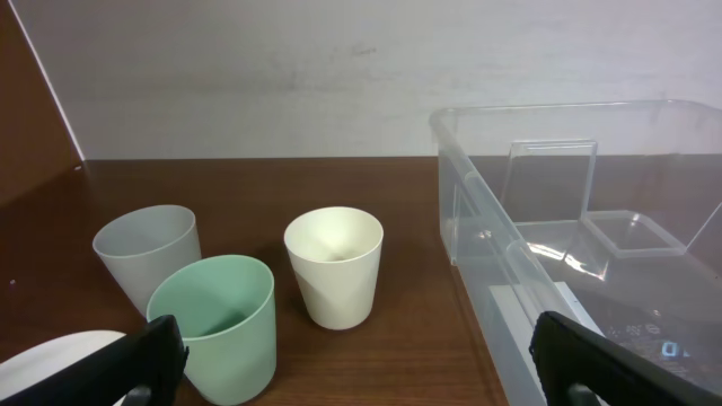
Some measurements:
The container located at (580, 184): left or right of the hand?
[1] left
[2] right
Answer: 2
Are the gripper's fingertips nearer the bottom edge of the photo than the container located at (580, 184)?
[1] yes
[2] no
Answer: 1
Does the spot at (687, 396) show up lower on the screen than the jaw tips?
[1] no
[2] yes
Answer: 2
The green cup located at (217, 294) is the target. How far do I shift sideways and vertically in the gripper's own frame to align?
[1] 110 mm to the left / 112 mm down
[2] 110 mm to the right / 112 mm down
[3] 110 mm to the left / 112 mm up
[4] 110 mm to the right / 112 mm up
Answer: 1
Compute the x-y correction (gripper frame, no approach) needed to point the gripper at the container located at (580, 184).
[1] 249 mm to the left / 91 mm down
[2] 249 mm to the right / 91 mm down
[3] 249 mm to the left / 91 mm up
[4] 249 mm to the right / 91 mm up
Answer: 2
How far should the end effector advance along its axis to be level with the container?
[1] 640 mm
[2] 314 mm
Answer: 2
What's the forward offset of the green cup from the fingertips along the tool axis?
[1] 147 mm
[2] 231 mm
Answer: 1
